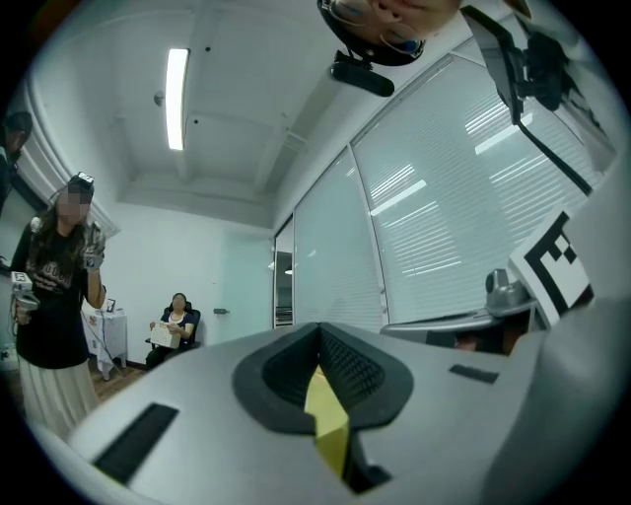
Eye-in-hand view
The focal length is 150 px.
How far does the camera sit from the spot at <242, 130>? Roughly is fine.
=> 1.6 m
Which is farther away in this picture, the spot at <285, 310> or the spot at <438, 254>?
=> the spot at <285, 310>
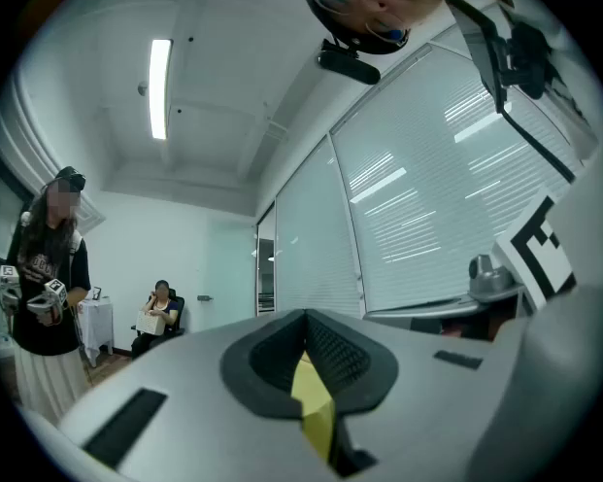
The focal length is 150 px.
How far does the camera sit from the spot at <234, 189>? Roughly is fine.
=> 2.5 m
Which is farther away in this picture, the spot at <190, 306> or the spot at <228, 136>?
=> the spot at <228, 136>
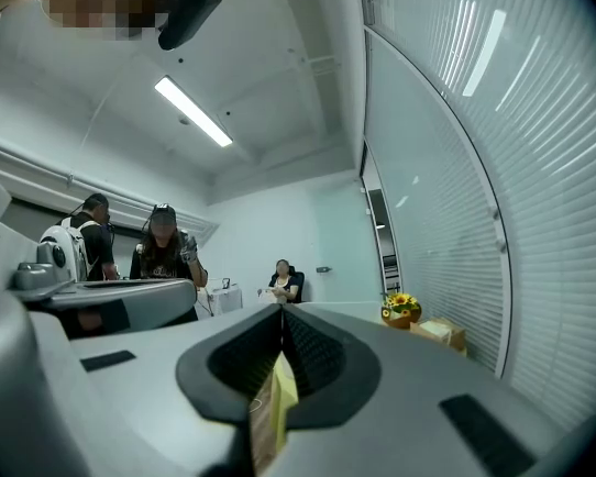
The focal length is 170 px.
How far does the camera sit from the spot at <286, 206>? Roughly is fine.
=> 2.5 m
Which is farther away in this picture, the spot at <205, 304> or the spot at <309, 172>?
=> the spot at <309, 172>
